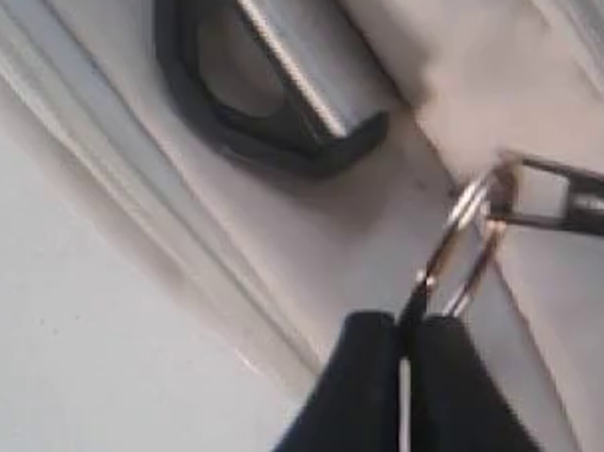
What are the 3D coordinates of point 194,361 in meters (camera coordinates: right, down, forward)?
(-0.037, 0.046, 0.350)

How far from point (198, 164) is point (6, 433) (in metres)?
0.244

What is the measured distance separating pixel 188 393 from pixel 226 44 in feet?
0.708

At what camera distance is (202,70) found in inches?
6.21

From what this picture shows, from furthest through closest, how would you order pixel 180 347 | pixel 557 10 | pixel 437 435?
pixel 180 347 > pixel 557 10 > pixel 437 435

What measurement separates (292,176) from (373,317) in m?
0.045

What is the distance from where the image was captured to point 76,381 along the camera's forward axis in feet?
1.186

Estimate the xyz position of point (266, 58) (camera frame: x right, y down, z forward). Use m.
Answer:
(-0.005, -0.025, 0.145)

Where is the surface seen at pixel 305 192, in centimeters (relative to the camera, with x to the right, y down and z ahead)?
(0.1, -0.5, 15.8)

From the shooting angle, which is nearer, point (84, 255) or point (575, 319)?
point (575, 319)

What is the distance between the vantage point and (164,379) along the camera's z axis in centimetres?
35.3

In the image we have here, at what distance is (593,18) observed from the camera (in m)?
0.129

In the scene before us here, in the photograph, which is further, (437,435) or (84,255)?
(84,255)

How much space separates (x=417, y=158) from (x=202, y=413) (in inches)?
8.40

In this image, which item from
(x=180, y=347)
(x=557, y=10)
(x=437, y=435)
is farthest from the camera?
(x=180, y=347)

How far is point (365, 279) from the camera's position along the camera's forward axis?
0.158 meters

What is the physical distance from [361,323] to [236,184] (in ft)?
0.160

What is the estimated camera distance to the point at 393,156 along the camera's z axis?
15.7cm

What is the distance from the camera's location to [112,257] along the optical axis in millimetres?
356

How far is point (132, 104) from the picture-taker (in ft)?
0.510

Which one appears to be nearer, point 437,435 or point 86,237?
point 437,435

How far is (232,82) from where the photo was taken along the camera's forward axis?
0.515 feet

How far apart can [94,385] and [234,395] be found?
5.0 centimetres
